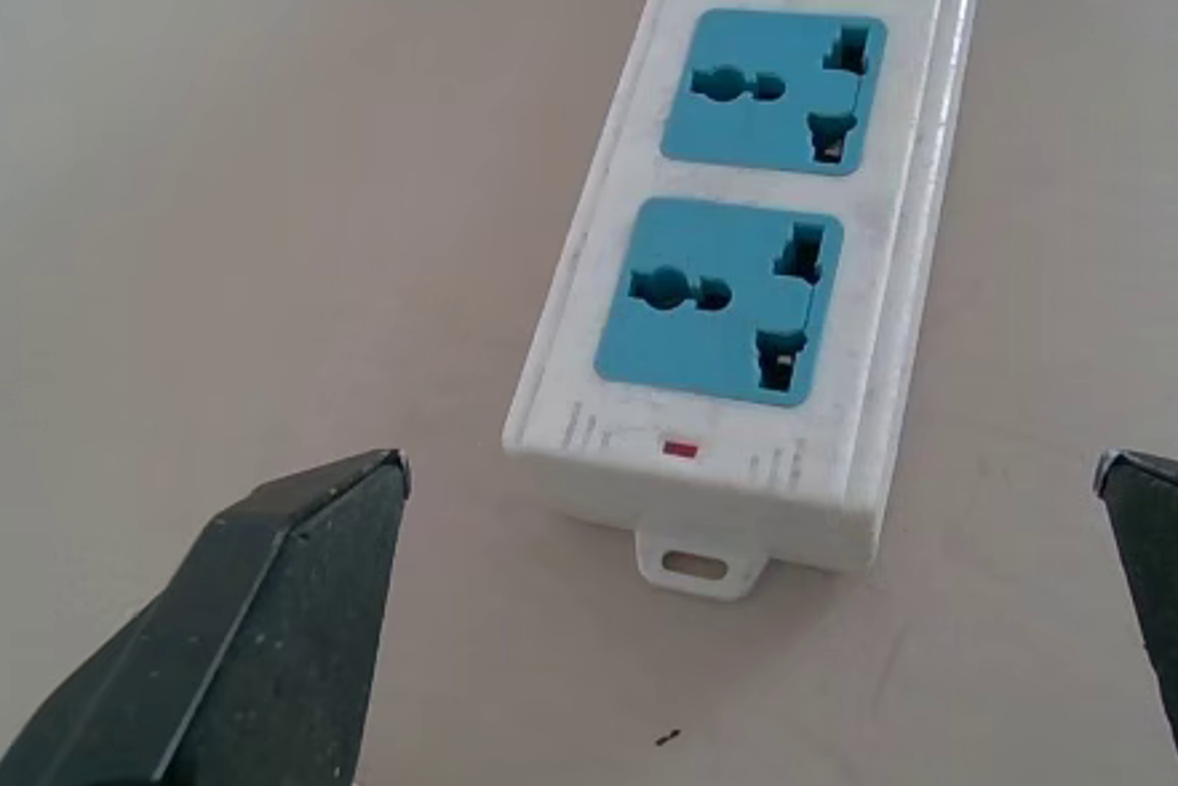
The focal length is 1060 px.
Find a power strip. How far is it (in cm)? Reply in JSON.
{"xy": [709, 405], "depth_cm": 15.6}
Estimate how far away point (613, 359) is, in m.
0.161
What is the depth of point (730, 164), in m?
0.173
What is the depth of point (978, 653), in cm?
17.2
